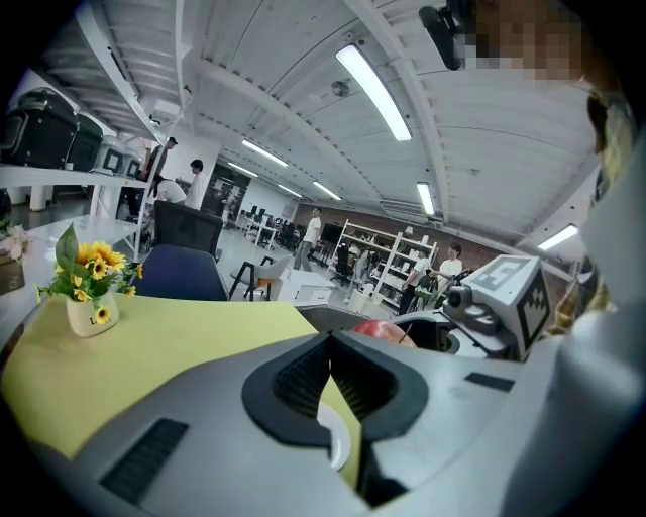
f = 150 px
Could you work out the distance between the apple located at (379, 328) and the point at (365, 160)? Answer in feet. Roughly is fine.
11 ft
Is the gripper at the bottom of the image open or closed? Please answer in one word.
Closed
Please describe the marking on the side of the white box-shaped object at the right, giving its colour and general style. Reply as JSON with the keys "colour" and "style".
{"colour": "black", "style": "blocky, pixel-like pattern"}
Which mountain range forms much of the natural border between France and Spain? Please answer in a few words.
The Pyrenees
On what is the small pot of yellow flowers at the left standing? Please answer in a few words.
On the yellow-topped table
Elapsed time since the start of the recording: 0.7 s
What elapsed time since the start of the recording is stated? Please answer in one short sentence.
The stated elapsed time is 0.7 s.
